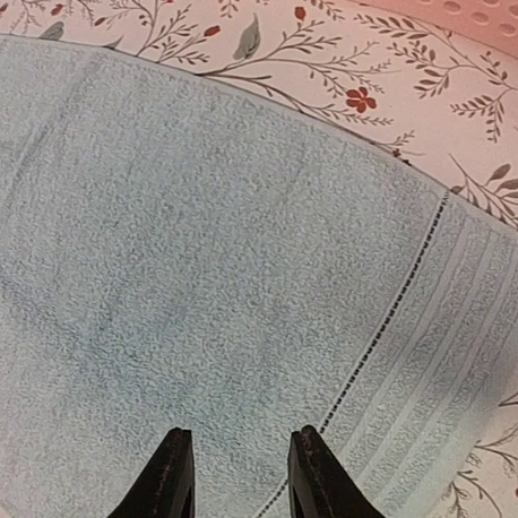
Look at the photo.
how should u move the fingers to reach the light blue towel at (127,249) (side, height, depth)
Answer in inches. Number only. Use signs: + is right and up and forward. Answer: [-2.2, 0.2, 4.3]
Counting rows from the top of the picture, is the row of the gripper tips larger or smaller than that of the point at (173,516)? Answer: smaller
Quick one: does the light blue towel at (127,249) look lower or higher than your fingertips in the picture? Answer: higher
